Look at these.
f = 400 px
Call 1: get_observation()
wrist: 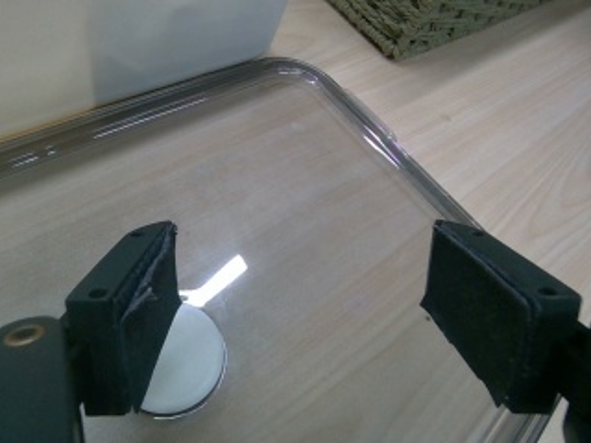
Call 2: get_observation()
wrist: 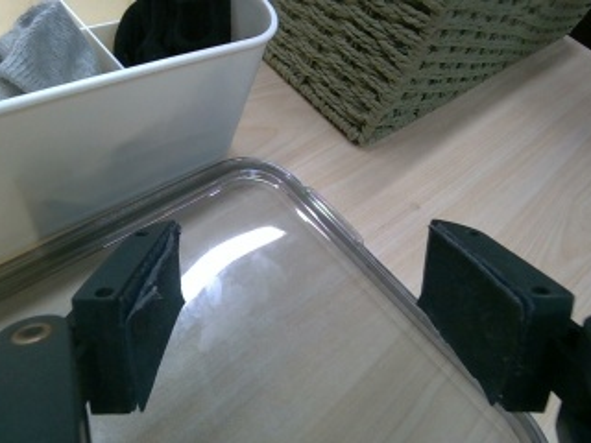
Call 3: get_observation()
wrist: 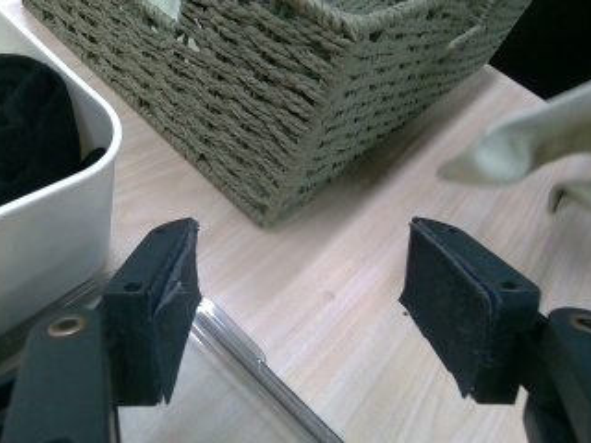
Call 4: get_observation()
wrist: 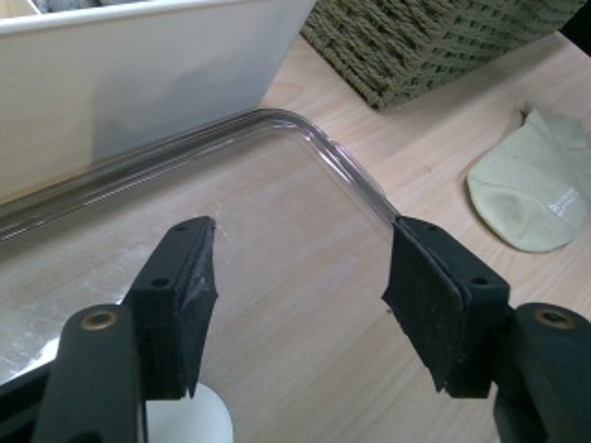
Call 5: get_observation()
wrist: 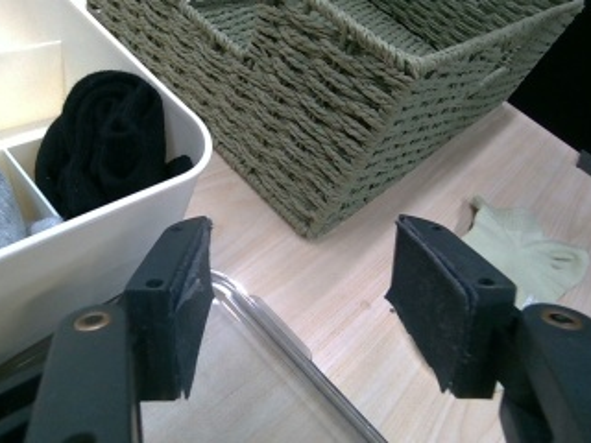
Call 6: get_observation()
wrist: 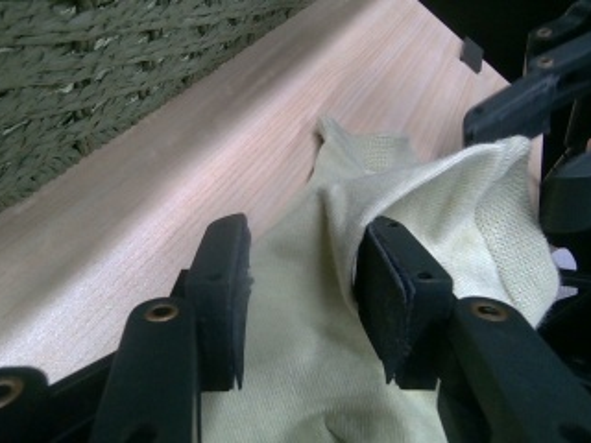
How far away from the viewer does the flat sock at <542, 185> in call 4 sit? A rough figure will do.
30 cm, roughly.

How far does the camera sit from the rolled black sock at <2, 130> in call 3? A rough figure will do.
About 11 cm.

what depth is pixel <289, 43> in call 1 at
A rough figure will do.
Estimated at 24 cm.

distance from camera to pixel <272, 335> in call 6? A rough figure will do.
Depth: 11 cm.

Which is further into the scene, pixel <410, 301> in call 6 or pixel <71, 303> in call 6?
Pixel <71, 303> in call 6 is further away.

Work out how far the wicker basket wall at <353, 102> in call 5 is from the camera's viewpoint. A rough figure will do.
19 cm, roughly.

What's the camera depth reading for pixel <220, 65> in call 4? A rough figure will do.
16 cm from the camera.

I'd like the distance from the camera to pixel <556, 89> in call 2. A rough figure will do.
It's 39 cm away.

